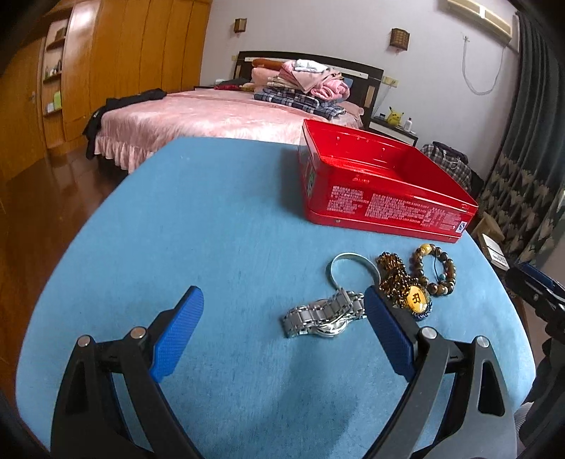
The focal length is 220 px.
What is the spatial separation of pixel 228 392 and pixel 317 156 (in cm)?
21.2

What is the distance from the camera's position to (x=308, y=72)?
1104mm

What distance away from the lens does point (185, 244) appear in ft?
0.592

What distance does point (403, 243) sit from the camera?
0.231m

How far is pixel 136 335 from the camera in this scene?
62 millimetres

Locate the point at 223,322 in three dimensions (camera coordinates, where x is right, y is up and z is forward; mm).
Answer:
(-41, -60, 133)

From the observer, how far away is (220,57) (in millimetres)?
2432

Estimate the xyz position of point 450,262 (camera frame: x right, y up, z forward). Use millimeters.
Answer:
(200, -37, 204)

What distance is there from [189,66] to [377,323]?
3.921m

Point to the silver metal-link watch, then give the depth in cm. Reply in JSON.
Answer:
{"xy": [323, 316], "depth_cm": 13.8}

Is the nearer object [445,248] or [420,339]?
[420,339]

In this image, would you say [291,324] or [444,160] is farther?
[444,160]

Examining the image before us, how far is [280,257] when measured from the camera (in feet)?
0.615

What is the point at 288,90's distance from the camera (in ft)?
4.055

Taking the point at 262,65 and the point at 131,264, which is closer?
the point at 131,264

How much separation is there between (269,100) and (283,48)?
5.139ft

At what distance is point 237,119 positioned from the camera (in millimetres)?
748

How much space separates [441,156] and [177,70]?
3.695 meters
